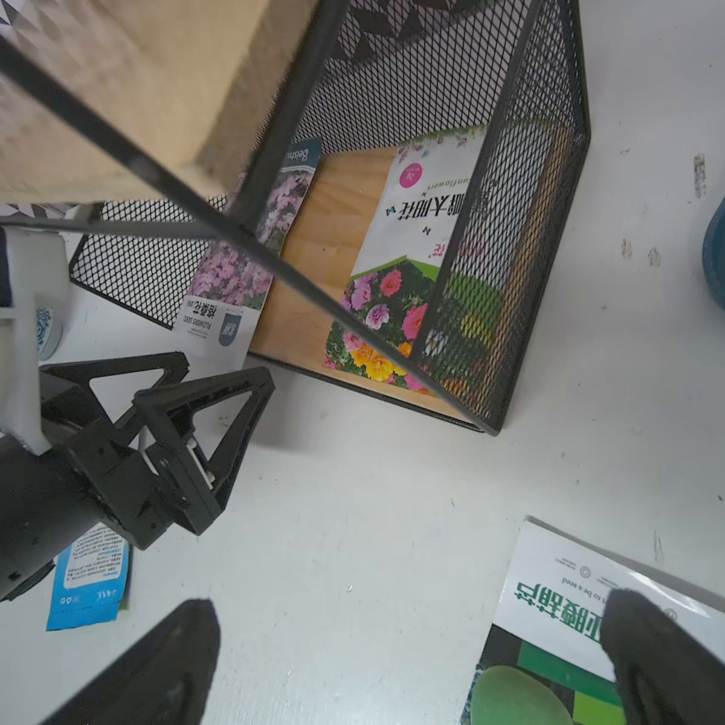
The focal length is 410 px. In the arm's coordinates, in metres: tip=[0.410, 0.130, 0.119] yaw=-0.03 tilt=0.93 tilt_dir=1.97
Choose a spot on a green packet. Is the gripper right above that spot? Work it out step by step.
Green packet: pixel (551, 590)
Going straight down, the gripper lands at: (491, 571)
Offset right in the picture ≈ 0.026 m
Offset up in the picture ≈ -0.006 m
Picture right, in the arm's axes = (cos(yaw), sin(yaw)) = (cos(-0.03), sin(-0.03)) = (1.000, -0.030)
Picture up, in the arm's axes = (-sin(yaw), cos(yaw)) = (0.030, 1.000)
Move = offset right × picture right + offset up × picture up = 0.026 × (1.000, -0.030) + (-0.006) × (0.030, 1.000) = (0.026, -0.007) m
Goal = tip + move = (0.410, 0.130) + (0.026, -0.007) = (0.436, 0.123) m
Length of the move = √(0.026² + (-0.007)²) = 0.027 m
Lined up (within 0.02 m)? 0.027 ≥ 0.02, so no
